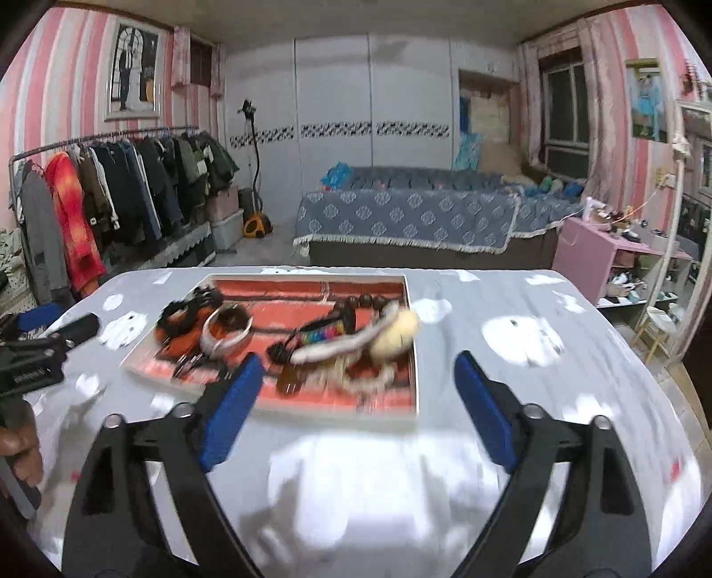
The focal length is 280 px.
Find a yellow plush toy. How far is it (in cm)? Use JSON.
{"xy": [394, 340], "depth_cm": 24.1}
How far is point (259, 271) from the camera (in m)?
0.497
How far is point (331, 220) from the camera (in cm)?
147.2
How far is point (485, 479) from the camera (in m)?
0.150
